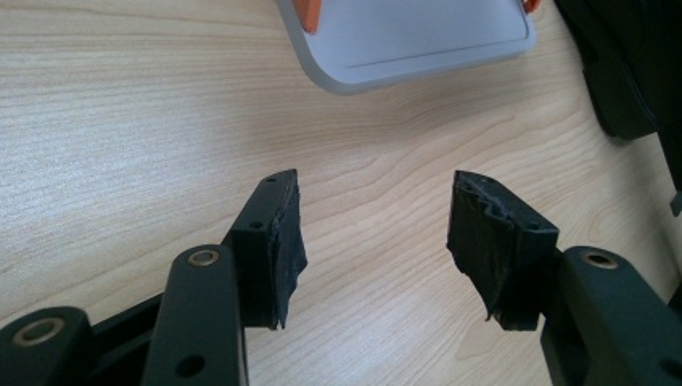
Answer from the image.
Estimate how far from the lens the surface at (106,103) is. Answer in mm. about 132 mm
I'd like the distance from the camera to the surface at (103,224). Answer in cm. about 12.6 cm
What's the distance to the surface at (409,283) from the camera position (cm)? about 19.9 cm
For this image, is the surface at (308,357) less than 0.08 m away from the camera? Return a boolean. false
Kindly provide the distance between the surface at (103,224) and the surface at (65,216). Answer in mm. about 12 mm
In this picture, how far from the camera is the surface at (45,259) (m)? about 0.116 m
